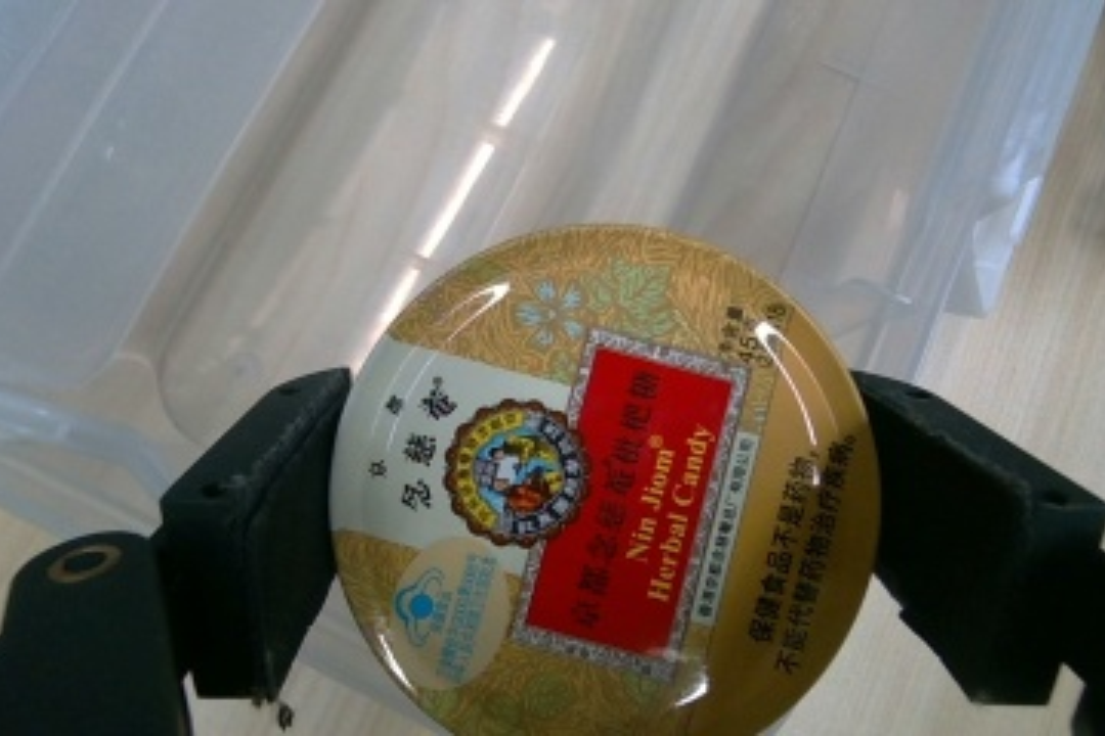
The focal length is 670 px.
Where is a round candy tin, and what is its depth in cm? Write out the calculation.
Position in the image: (603, 501)
Edges: (333, 481), (876, 481)
Size in pixels = 876 - 333 = 543 px
Actual size ~ 6.7 cm
Distance from the camera = focal length * actual size / size in pixels = 670 * 6.7 / 543 = 8.3 cm
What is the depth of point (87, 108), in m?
0.236
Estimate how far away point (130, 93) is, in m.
0.237
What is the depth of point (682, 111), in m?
0.237
